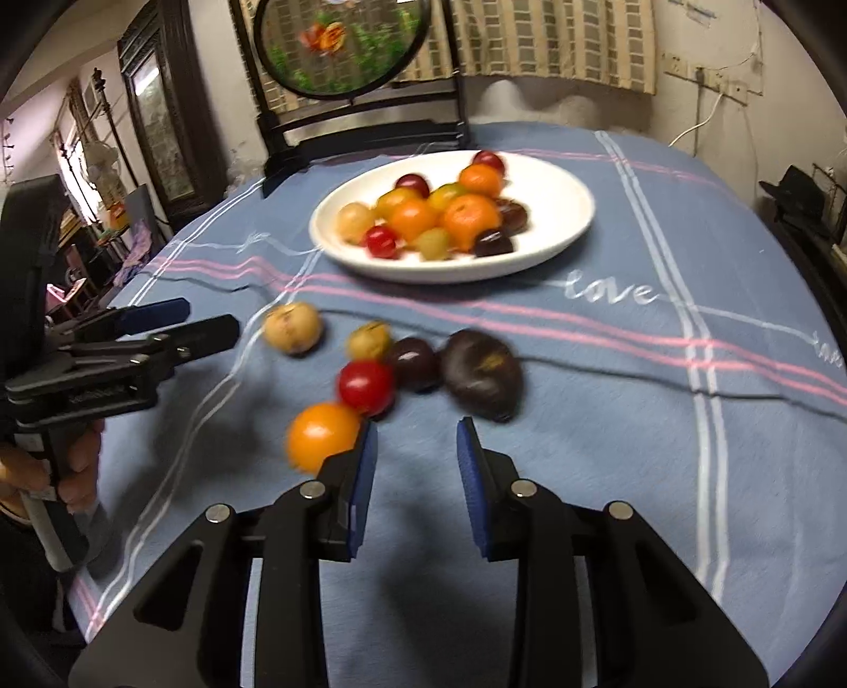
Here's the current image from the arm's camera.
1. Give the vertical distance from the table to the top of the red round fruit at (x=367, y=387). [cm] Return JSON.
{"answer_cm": 2.3}
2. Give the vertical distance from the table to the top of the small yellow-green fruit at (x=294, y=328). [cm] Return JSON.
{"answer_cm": 2.6}
